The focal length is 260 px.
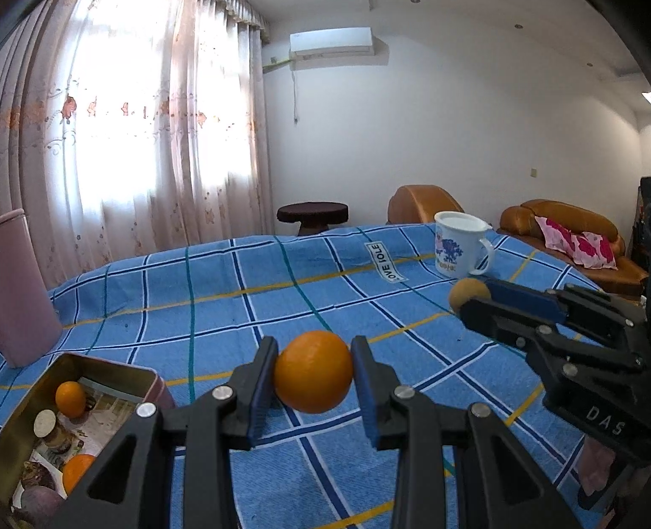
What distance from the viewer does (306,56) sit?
196.8 centimetres

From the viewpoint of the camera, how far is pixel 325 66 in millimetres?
2032

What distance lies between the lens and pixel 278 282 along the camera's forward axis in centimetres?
38.2

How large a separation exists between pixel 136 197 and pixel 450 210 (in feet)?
5.310

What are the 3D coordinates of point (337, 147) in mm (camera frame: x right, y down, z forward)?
(125, -1142, 2343)

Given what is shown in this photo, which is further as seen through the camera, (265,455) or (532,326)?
(265,455)

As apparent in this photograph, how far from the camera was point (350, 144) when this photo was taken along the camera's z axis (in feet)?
7.598

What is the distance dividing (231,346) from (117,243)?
3.573 feet

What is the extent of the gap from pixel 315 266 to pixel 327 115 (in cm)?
234.6

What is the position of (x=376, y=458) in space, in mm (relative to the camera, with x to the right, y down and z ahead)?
(37, 132, 139)

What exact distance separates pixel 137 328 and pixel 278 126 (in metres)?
2.534

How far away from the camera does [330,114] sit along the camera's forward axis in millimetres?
2231

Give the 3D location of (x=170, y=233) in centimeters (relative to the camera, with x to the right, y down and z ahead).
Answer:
(-83.4, -17.7, 121.8)

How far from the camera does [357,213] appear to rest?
252.1 cm

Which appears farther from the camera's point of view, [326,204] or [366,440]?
[326,204]

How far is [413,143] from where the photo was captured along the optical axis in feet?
7.268

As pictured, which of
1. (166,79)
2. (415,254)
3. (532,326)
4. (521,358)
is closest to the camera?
(532,326)

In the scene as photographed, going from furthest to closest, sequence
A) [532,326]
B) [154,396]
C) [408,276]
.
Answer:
[408,276] > [154,396] > [532,326]

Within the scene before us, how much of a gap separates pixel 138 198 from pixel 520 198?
329.5 cm

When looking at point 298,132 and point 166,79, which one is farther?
point 298,132

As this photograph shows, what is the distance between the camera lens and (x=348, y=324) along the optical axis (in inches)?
11.62

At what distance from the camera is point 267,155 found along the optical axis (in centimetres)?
224.6

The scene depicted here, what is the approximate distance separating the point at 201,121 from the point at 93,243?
3.547 ft
